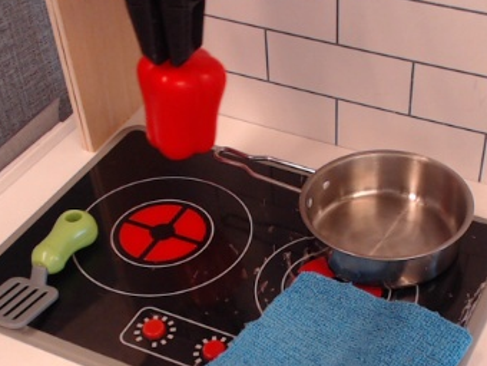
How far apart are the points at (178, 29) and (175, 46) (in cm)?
1.1
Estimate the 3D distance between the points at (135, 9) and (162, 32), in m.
0.025
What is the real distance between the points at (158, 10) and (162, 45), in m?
0.019
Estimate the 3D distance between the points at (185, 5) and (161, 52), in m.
0.040
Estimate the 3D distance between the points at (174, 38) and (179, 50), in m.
0.007
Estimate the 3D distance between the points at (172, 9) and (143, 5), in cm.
1.6
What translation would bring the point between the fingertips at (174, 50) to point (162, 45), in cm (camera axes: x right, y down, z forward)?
-0.6, -0.3, -0.2
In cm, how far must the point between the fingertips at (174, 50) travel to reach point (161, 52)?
0.7
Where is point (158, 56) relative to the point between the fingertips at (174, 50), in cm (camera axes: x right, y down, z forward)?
-0.8, 0.5, -0.5
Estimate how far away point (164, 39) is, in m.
0.485
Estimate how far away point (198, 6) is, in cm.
47.6
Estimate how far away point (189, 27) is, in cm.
46.1
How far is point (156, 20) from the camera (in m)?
0.473
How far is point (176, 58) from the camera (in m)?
0.474
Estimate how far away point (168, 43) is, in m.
0.491
